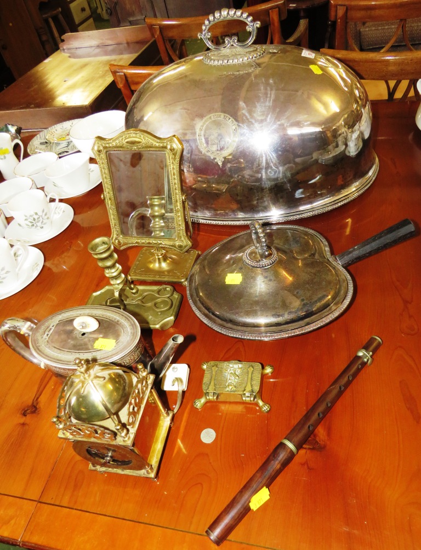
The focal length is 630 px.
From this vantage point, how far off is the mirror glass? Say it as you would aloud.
one hundred eleven centimetres
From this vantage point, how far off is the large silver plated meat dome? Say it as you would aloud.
one hundred eleven centimetres
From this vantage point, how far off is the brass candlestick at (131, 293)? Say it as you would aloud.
one hundred fourteen centimetres
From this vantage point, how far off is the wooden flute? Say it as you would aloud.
eighty-eight centimetres
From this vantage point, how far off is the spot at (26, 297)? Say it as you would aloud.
one hundred twenty-one centimetres
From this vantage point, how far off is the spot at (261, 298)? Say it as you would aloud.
one hundred centimetres
